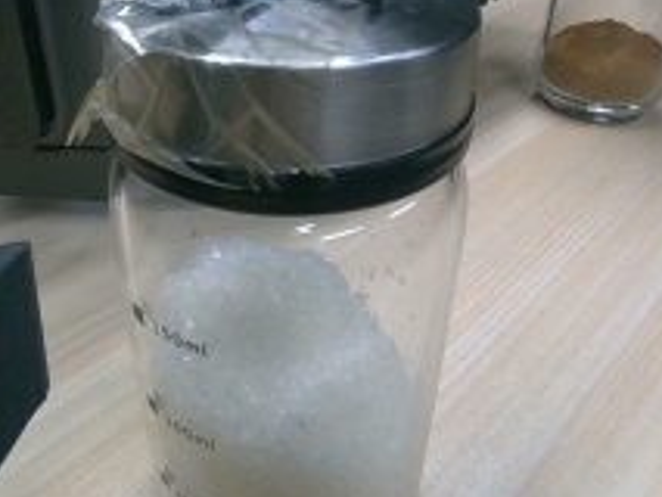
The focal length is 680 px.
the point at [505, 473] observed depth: 15.6 cm.
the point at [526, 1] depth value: 43.7 cm.
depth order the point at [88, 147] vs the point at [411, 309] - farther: The point at [88, 147].
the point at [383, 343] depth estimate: 10.0 cm.
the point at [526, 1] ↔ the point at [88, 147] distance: 33.3 cm.
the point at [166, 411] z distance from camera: 11.1 cm.
